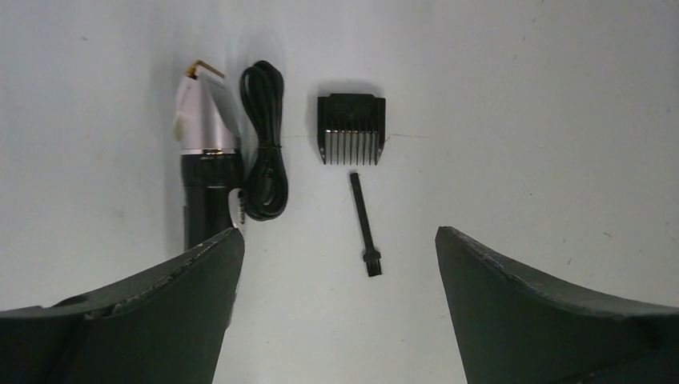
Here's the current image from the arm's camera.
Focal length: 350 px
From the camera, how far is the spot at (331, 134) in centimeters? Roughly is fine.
~25 cm
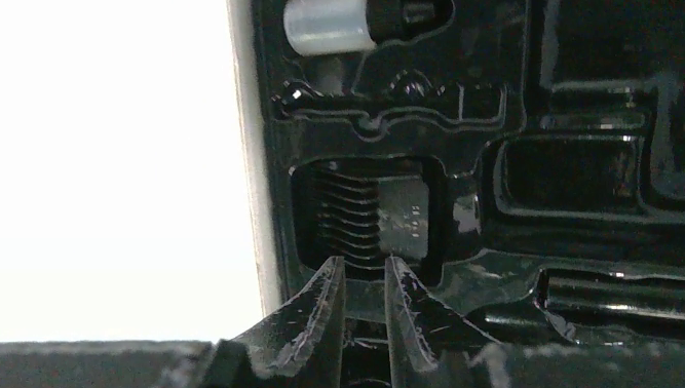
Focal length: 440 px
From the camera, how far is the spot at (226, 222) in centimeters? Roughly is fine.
~26 cm
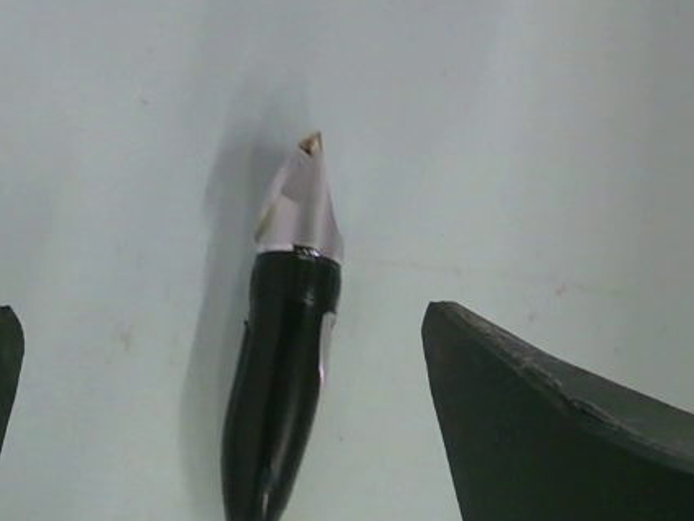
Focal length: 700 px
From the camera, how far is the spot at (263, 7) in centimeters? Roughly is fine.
~39 cm
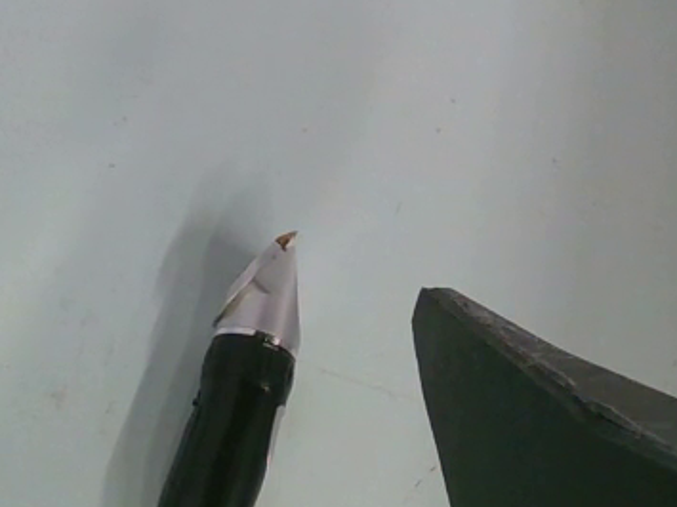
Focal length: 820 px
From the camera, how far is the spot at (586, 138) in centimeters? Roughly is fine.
~55 cm
